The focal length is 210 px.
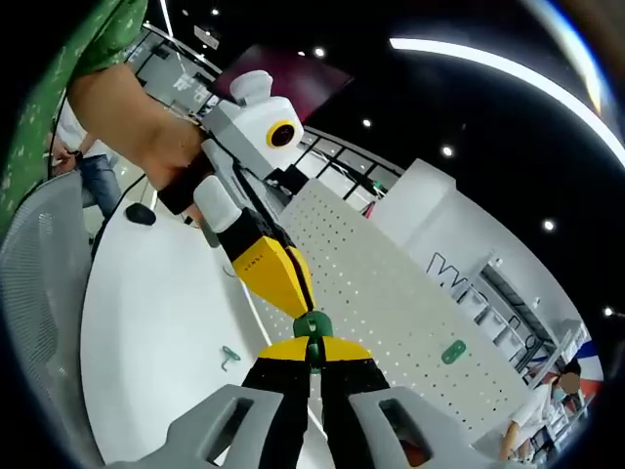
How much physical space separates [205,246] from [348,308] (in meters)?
0.468

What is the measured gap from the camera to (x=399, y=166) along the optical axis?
361.7 centimetres

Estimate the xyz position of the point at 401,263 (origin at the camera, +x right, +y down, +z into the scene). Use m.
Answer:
(0.153, 0.038, 0.343)

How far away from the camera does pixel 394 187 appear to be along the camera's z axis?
2.754m

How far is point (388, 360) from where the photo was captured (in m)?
0.298

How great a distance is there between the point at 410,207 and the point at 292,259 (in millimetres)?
2759

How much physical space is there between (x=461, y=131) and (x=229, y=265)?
301.9 cm

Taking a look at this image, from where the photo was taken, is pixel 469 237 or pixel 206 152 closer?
pixel 206 152

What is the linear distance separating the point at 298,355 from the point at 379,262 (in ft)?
1.022

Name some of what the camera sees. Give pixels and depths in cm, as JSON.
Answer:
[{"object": "white pegboard", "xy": [391, 293], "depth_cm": 33.8}, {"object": "worktop", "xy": [146, 313], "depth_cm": 26.5}, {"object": "small green hook", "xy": [312, 327], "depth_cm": 12.2}, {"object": "black mouse", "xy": [141, 214], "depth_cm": 40.0}]

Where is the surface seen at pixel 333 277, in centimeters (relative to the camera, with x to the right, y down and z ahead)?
(3.6, 7.4, 41.5)

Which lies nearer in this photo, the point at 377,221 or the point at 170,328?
the point at 170,328

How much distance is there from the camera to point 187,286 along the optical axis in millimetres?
403

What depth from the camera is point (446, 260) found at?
229.7 cm

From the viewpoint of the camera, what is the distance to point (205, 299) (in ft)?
1.379

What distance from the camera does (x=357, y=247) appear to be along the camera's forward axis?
15.95 inches

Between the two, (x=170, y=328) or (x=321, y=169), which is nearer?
(x=170, y=328)

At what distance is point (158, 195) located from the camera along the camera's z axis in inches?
5.97
